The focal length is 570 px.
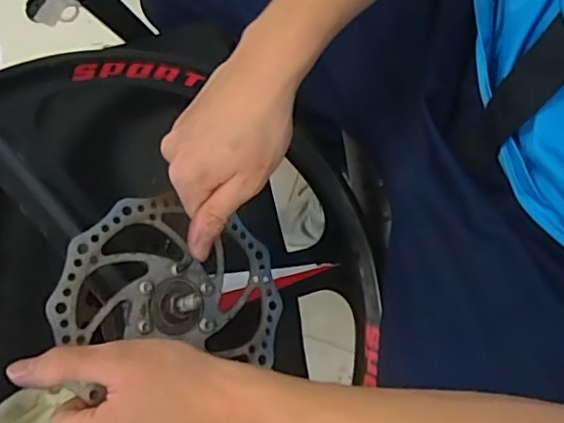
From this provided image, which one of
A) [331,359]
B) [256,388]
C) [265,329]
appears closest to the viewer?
[256,388]

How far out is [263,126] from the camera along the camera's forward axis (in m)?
0.352

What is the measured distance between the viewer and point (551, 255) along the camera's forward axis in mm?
443

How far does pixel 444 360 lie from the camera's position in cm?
45.3

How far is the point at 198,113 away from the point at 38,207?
0.475ft

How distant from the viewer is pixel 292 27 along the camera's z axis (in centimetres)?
33.6

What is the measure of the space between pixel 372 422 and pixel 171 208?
0.640ft

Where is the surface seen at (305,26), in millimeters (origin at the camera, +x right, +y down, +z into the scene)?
(15, -112, 335)

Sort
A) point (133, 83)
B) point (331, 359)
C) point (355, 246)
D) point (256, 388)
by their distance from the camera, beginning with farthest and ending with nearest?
point (331, 359) > point (355, 246) > point (133, 83) > point (256, 388)

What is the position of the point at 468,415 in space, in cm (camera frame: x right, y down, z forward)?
(8.9, 9.5, 28.7)

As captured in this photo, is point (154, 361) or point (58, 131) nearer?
point (154, 361)

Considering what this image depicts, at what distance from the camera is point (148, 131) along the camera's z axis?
0.521m

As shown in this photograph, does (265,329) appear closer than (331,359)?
Yes

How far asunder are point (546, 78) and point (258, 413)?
26.8 centimetres

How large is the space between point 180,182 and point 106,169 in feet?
0.611

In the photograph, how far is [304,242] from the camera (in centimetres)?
89.3

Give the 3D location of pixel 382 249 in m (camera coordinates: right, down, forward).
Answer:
(0.096, 0.034, 0.556)

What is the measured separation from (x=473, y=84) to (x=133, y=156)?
30.8 cm

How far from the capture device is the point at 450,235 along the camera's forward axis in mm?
466

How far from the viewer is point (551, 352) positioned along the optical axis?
435 millimetres

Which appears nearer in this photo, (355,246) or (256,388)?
(256,388)

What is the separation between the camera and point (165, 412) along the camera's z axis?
336 mm

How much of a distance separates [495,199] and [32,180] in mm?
356
